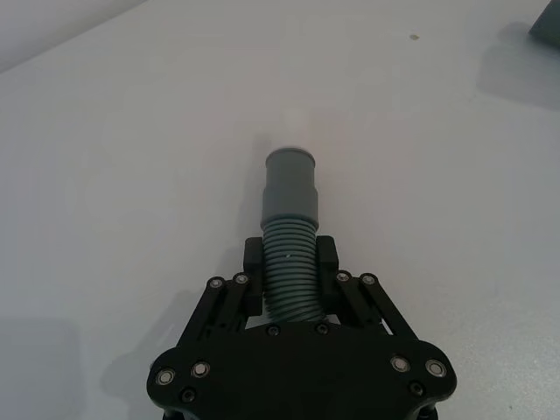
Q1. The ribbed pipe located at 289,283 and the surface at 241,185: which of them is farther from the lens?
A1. surface at 241,185

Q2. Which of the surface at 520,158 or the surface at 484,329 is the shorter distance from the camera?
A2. surface at 484,329

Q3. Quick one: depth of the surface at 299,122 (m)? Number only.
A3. 0.218

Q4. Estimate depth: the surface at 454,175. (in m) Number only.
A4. 0.195

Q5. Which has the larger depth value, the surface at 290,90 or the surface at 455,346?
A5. surface at 290,90

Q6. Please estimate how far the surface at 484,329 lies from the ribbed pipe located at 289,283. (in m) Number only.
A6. 0.092

